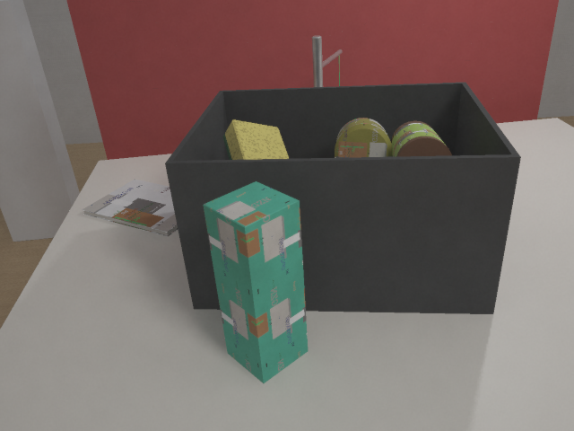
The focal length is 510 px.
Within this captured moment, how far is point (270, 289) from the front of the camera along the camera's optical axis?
21.19 inches

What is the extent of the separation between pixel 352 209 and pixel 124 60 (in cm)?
83.5

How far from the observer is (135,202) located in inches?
38.77

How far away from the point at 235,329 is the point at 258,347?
42mm

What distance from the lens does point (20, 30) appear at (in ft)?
6.473

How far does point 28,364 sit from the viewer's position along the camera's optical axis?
63.8cm

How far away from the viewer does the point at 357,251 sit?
636 mm

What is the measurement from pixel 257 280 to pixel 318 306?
7.44 inches

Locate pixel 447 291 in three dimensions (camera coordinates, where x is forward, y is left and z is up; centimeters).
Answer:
(65.2, -20.5, -9.7)

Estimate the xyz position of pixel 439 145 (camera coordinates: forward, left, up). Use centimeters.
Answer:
(60.7, -18.1, 8.2)

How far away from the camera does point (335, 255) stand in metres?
0.642

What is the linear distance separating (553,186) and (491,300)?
41.8cm

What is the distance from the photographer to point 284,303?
1.847ft

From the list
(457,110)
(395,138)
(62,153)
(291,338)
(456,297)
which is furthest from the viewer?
(62,153)

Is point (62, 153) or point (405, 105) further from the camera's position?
point (62, 153)

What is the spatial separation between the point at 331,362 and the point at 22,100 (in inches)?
77.22

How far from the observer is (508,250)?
0.785m

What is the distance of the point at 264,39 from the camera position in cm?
121.0

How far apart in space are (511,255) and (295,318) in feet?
1.258

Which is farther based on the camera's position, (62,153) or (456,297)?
(62,153)

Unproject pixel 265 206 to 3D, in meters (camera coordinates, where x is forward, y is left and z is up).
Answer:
(0.514, 0.021, 0.009)

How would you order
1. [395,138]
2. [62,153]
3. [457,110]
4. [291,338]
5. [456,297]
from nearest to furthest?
[291,338]
[456,297]
[395,138]
[457,110]
[62,153]
